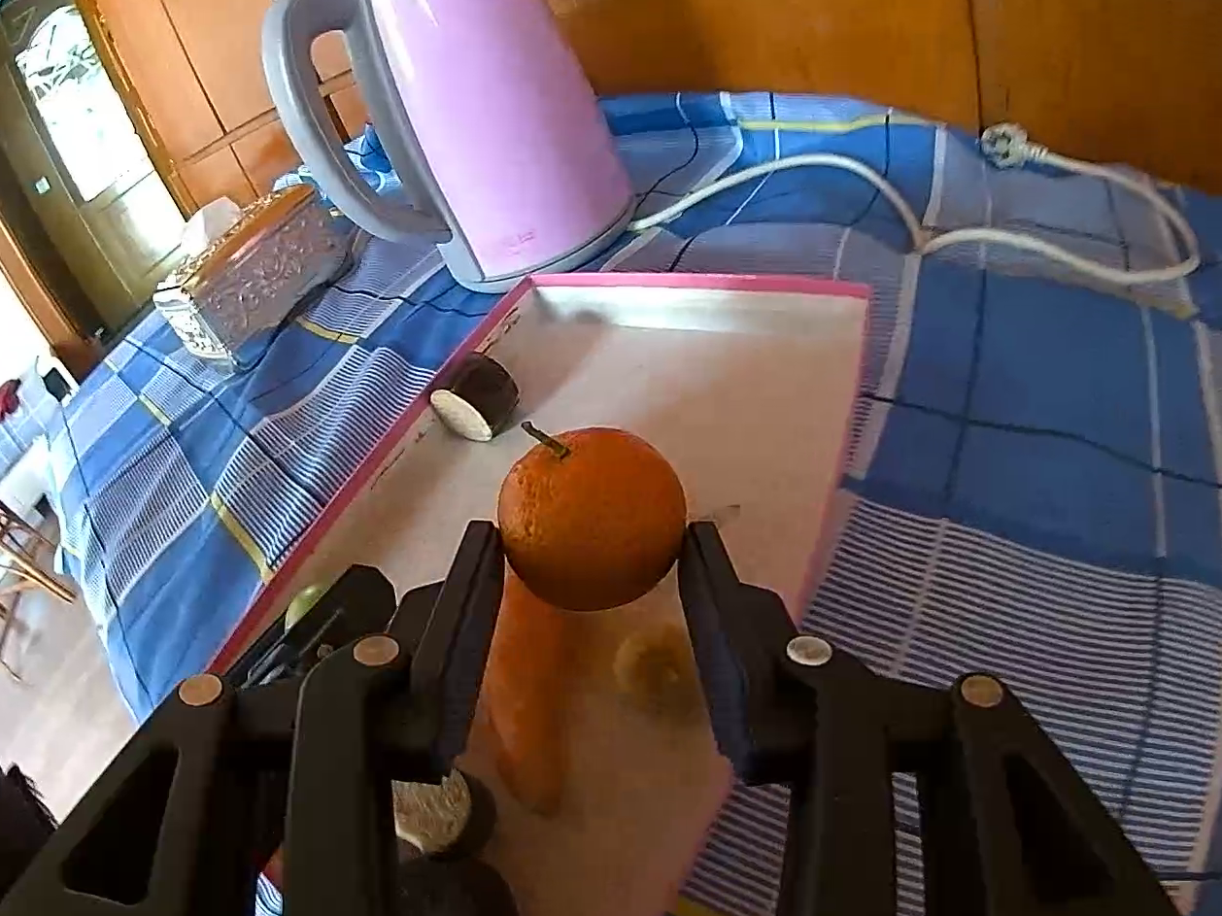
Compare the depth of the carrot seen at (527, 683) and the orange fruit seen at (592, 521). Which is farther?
The carrot
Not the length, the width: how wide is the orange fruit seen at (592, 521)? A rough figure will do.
36 mm
